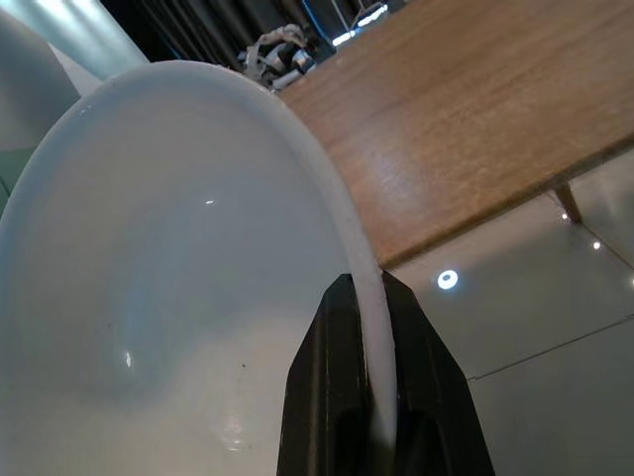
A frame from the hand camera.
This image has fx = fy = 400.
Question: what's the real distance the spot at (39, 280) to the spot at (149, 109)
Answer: ~8.1 cm

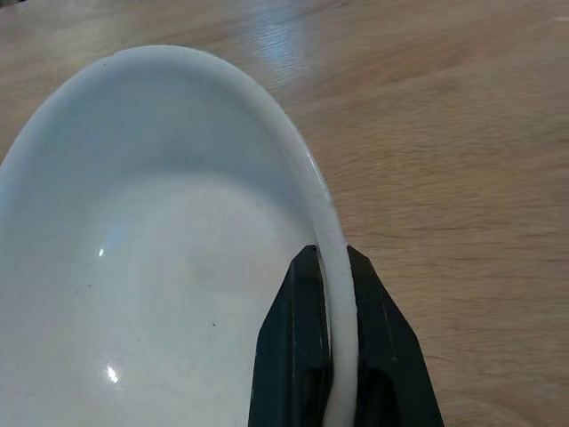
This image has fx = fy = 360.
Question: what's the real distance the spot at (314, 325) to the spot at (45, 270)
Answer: ~11.1 cm

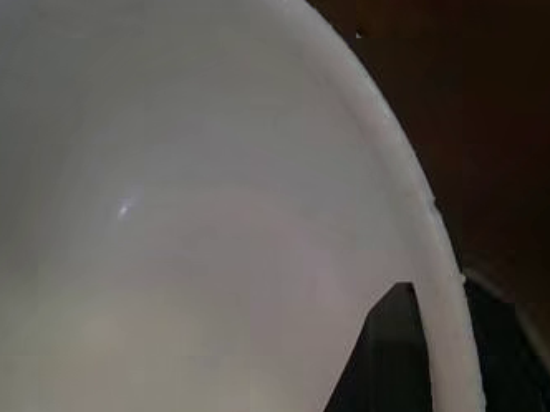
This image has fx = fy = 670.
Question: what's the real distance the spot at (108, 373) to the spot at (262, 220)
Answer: ~5.0 cm

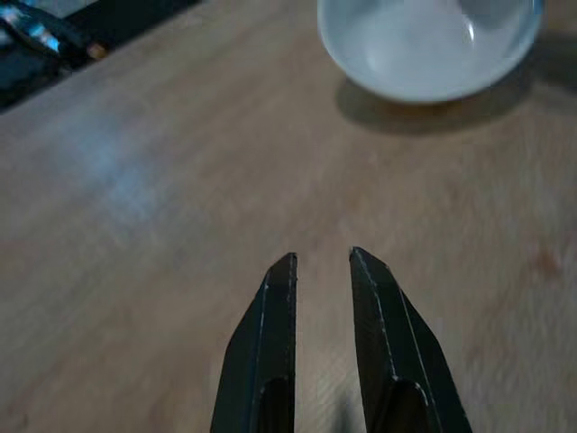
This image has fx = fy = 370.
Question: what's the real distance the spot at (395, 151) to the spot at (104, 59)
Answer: ~38.4 cm

